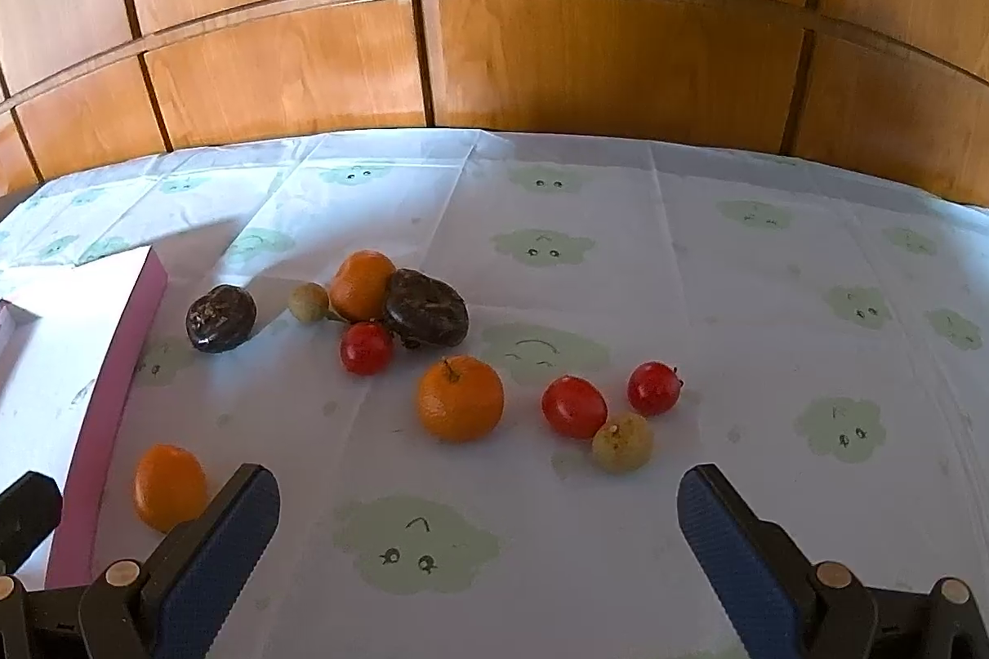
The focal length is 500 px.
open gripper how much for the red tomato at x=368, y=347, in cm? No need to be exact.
Around 3 centimetres across.
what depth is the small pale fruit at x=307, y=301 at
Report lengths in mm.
The depth is 278 millimetres.
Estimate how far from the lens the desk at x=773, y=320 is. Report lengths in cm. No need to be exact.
About 28 centimetres.
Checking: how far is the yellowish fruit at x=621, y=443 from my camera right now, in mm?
Approximately 201 millimetres.
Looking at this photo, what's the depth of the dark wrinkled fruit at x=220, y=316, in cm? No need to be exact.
Roughly 26 centimetres from the viewpoint.
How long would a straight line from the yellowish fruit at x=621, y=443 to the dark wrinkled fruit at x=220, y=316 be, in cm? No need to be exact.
It's about 22 centimetres.
